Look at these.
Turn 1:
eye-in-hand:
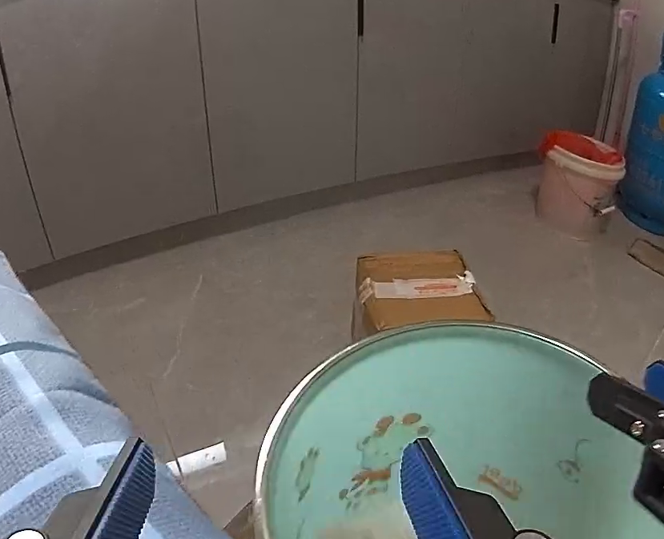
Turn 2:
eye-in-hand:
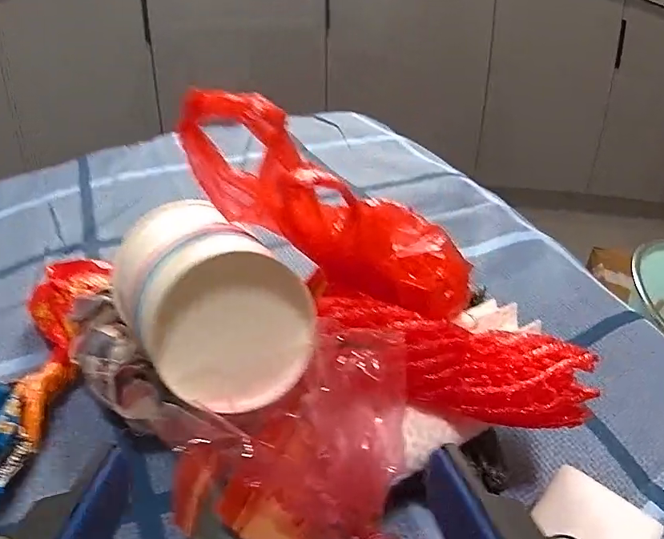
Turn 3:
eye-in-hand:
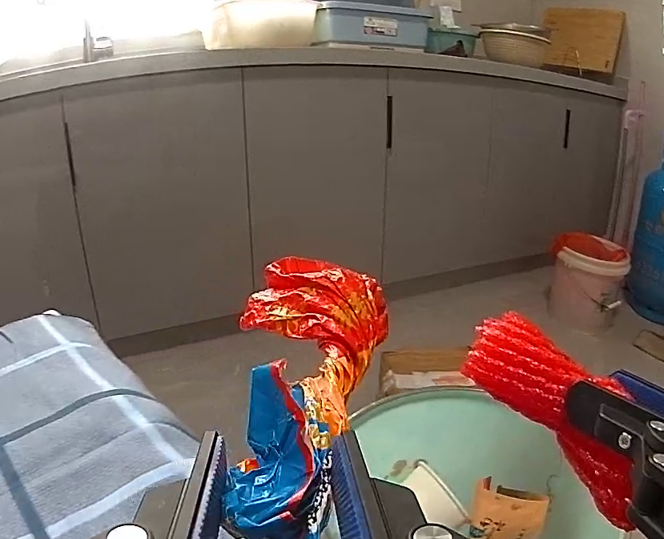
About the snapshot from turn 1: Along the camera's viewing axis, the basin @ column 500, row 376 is 0.291 m out.
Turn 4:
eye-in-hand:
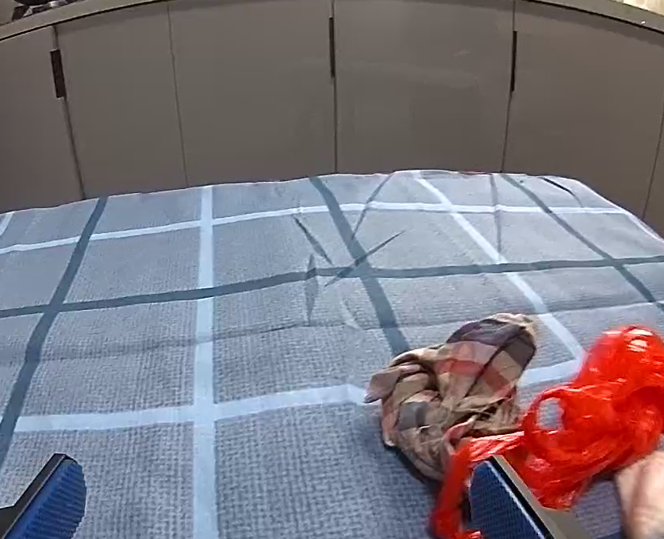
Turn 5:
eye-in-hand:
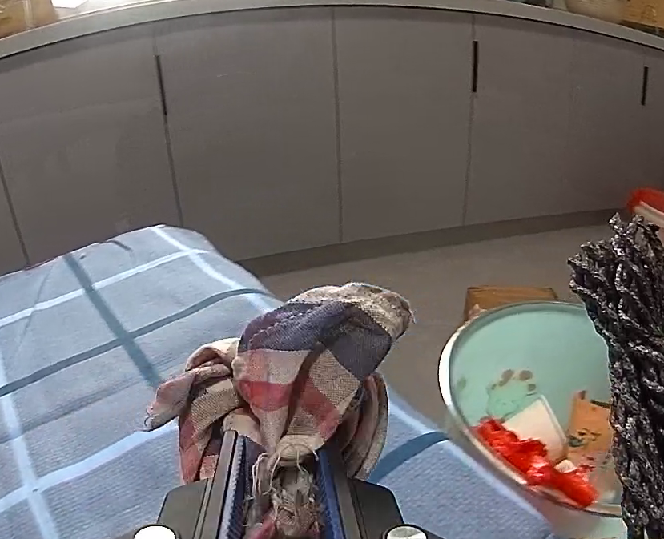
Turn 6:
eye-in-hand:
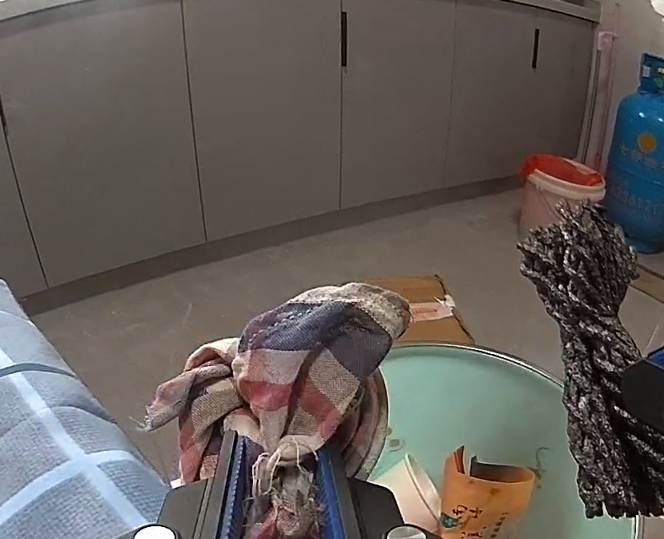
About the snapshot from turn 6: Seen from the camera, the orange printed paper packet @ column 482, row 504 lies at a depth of 0.279 m.
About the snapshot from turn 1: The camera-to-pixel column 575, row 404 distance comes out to 0.270 m.
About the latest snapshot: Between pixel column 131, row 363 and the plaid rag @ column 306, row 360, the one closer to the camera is the plaid rag @ column 306, row 360.
